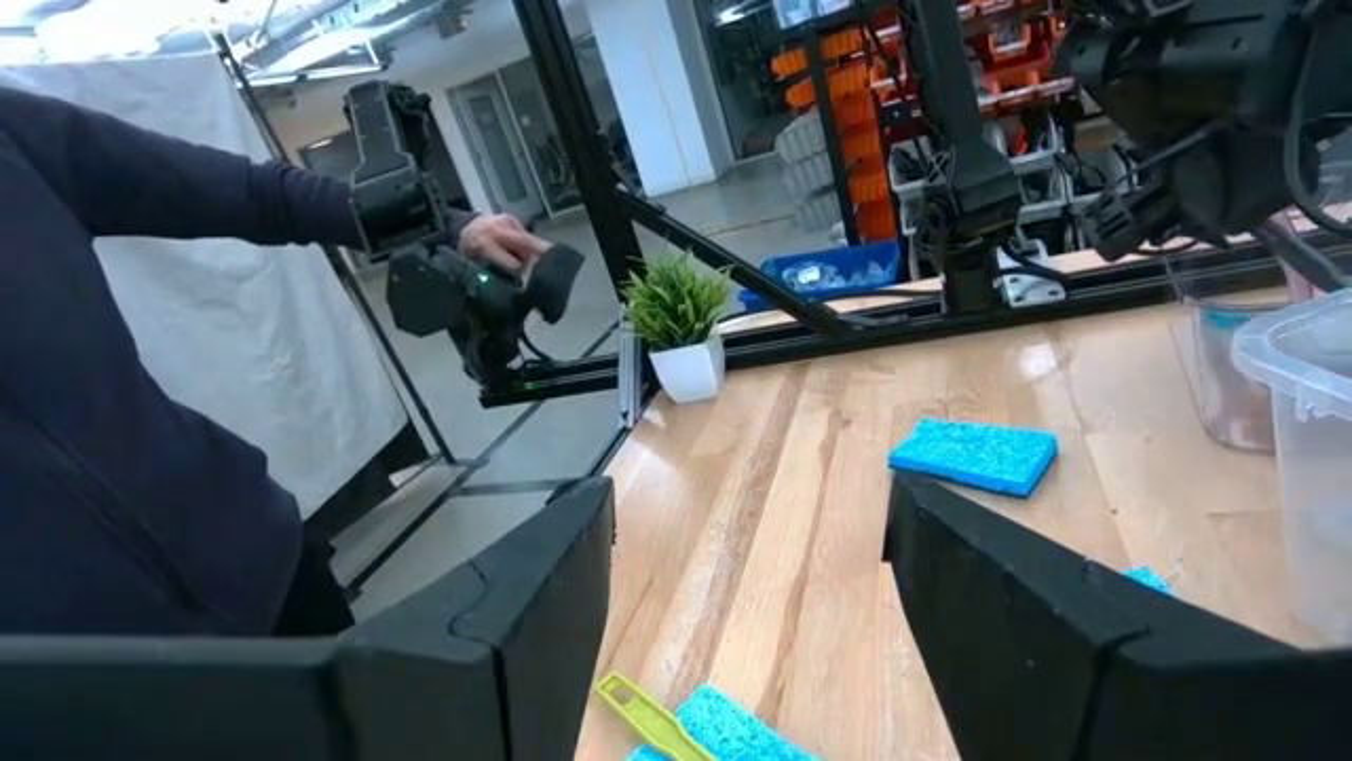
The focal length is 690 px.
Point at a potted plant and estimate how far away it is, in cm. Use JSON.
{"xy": [679, 297], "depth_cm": 70.8}
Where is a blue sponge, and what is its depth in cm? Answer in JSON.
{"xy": [993, 457], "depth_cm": 48.5}
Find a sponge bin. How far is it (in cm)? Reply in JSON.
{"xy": [1293, 345], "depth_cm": 28.5}
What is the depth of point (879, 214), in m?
2.636
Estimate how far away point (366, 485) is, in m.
2.652
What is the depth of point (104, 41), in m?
2.699
